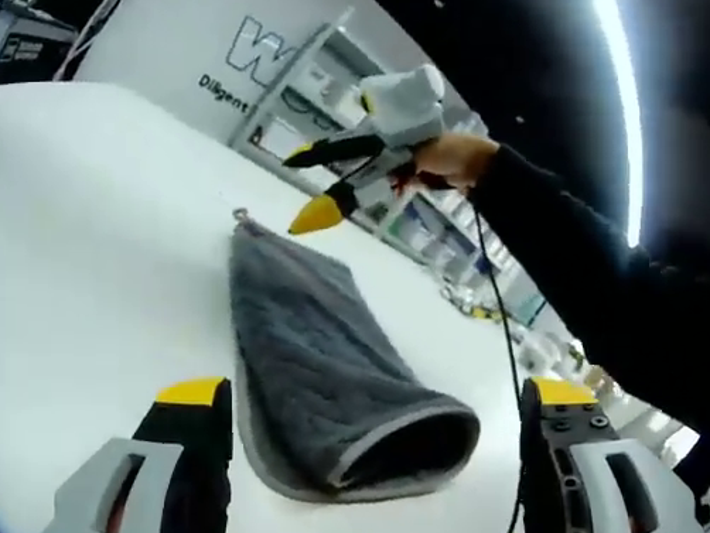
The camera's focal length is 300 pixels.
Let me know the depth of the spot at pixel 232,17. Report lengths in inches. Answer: It's roughly 66.9 in from the lens.
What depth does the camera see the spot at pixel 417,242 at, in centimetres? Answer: It's 324.4 cm away.
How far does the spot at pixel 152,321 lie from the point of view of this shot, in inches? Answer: About 6.5 in.
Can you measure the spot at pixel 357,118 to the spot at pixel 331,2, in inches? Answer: Somewhere around 50.5 in.
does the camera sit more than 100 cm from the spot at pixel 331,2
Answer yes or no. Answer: Yes
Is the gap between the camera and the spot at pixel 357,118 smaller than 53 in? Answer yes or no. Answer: No
